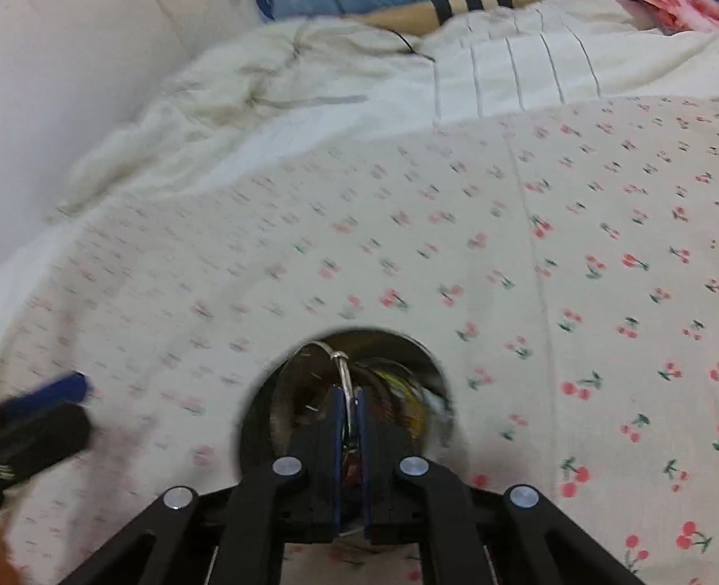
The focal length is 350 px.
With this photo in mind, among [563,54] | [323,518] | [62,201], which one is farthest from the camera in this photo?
[62,201]

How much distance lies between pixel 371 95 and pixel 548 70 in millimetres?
255

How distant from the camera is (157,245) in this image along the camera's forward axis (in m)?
0.428

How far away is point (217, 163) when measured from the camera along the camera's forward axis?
570mm

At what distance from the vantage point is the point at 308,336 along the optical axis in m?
0.227

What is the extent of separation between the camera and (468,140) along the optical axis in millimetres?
298

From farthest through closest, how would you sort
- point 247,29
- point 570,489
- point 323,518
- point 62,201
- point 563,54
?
point 247,29 → point 62,201 → point 563,54 → point 570,489 → point 323,518

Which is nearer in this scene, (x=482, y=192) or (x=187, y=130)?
(x=482, y=192)

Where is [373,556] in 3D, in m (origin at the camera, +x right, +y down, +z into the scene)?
(0.007, 0.116, 0.123)

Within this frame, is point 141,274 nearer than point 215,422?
No

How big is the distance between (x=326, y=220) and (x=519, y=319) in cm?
18.7

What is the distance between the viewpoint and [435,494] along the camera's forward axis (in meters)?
0.067

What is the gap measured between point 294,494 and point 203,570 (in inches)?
1.17

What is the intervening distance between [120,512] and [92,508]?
50mm

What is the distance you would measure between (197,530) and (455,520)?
5.6cm

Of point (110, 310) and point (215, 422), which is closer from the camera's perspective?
point (215, 422)

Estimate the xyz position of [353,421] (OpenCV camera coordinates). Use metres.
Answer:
(-0.002, 0.042, 0.110)

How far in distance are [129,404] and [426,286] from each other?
25.6 cm

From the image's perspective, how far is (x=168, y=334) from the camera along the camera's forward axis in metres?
0.270

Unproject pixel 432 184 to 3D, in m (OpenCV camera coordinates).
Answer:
(0.060, -0.089, 0.276)

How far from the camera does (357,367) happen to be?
15.3 cm

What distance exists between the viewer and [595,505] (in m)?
0.096

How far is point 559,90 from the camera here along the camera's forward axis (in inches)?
13.13
